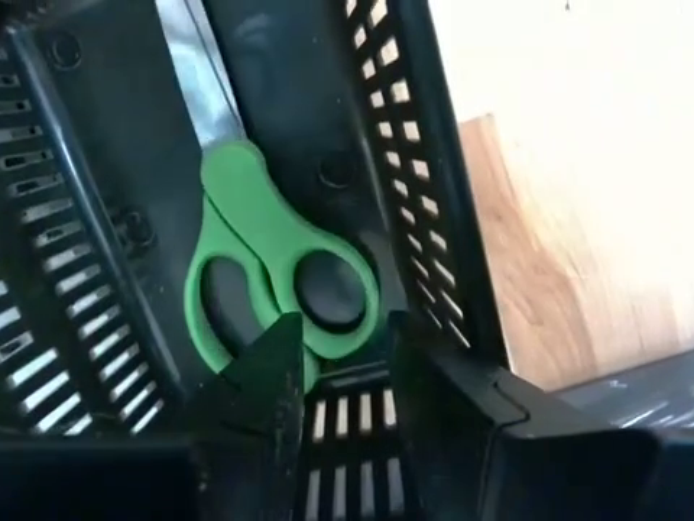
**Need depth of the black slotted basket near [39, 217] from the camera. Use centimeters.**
Estimated at 11.7 cm.

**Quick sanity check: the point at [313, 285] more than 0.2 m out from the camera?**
Nope

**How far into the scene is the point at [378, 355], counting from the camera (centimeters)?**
Roughly 14.5 cm from the viewpoint.

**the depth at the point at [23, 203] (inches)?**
Looks like 4.5 in.

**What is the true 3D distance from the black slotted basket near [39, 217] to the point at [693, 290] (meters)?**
0.175 m or so.

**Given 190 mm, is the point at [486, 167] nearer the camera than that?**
Yep

